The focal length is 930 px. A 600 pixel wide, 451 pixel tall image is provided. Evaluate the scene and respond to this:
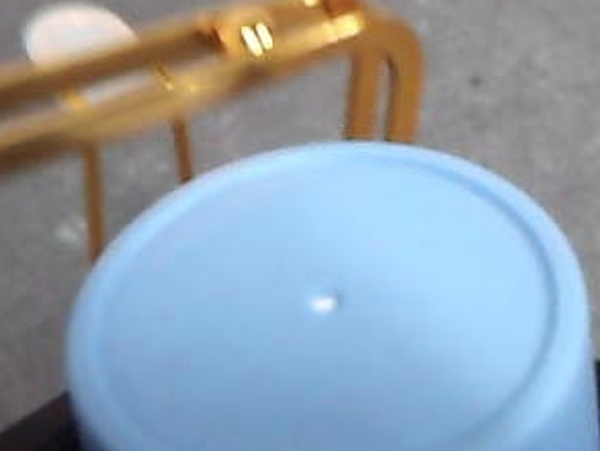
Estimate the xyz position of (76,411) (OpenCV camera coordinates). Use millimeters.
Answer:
(-22, 18, 94)

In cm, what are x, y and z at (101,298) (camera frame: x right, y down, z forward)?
(-2.1, 0.8, 10.1)

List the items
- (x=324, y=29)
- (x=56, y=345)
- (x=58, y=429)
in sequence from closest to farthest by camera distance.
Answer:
1. (x=58, y=429)
2. (x=324, y=29)
3. (x=56, y=345)

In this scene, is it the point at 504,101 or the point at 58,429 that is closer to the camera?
the point at 58,429

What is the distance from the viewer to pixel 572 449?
9.1cm

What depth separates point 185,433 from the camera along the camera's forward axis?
0.287 ft

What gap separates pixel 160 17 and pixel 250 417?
1.361 feet

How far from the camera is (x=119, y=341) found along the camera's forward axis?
96 millimetres

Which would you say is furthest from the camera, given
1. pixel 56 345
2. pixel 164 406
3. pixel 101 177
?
pixel 101 177

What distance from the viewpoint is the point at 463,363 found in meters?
0.089

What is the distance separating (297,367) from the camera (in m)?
0.091

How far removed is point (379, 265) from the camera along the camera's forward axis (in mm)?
99

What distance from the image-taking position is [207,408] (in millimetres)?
89

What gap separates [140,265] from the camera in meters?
0.104

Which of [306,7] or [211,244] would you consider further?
[306,7]

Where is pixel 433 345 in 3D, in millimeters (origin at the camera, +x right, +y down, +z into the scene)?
(13, 12, 91)

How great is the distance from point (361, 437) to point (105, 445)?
24 millimetres

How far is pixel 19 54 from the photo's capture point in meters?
0.452

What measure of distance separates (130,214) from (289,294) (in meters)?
0.280

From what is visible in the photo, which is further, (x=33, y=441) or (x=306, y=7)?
(x=306, y=7)

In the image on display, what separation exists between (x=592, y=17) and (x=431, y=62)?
0.102 meters

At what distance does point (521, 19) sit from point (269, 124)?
15.9cm

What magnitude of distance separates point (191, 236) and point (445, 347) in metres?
0.033
